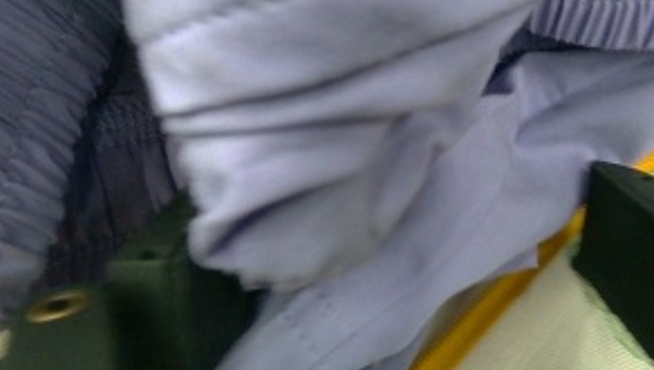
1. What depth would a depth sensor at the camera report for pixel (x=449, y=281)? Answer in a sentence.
In this image, the depth of pixel (x=449, y=281) is roughly 8.3cm.
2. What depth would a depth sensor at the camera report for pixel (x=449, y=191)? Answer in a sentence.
In this image, the depth of pixel (x=449, y=191) is roughly 8.1cm.
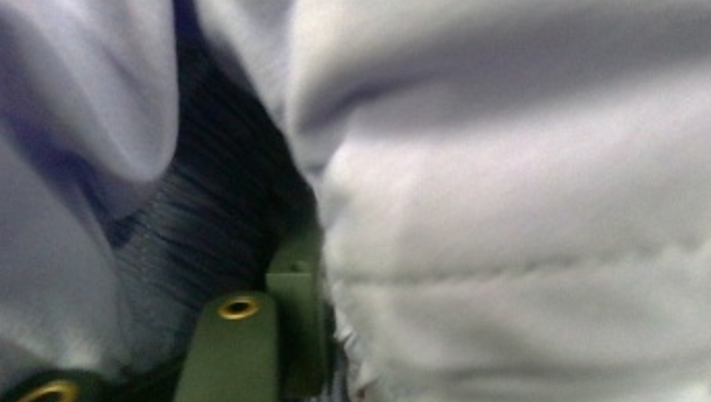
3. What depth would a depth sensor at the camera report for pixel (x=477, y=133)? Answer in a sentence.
In this image, the depth of pixel (x=477, y=133) is roughly 5.6cm.
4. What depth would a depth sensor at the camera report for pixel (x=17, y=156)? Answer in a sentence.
In this image, the depth of pixel (x=17, y=156) is roughly 7.3cm.
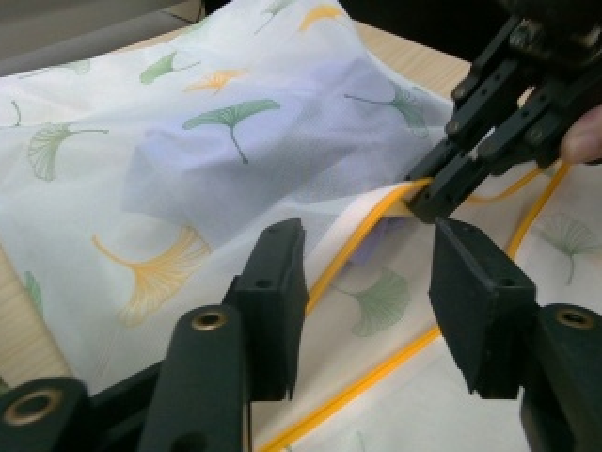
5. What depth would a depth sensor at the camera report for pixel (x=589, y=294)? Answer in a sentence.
In this image, the depth of pixel (x=589, y=294) is roughly 24.7cm.
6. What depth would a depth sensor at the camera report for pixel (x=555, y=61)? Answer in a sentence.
In this image, the depth of pixel (x=555, y=61) is roughly 17.9cm.
